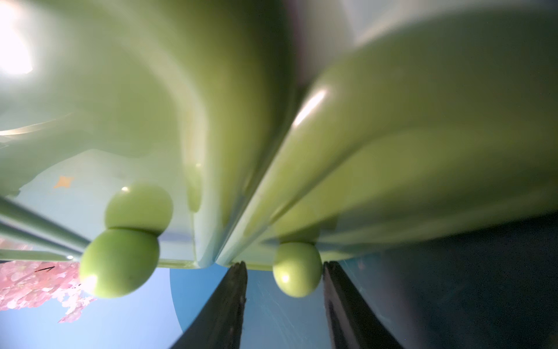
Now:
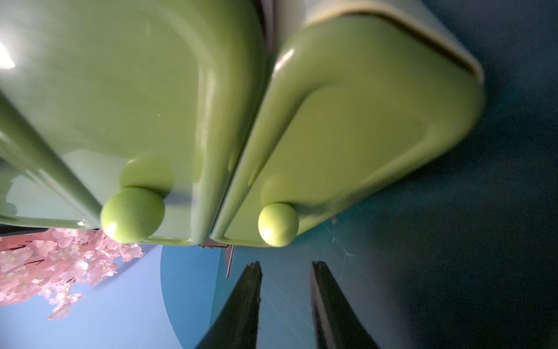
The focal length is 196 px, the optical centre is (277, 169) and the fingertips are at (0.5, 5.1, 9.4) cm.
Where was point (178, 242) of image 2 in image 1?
[182, 265]
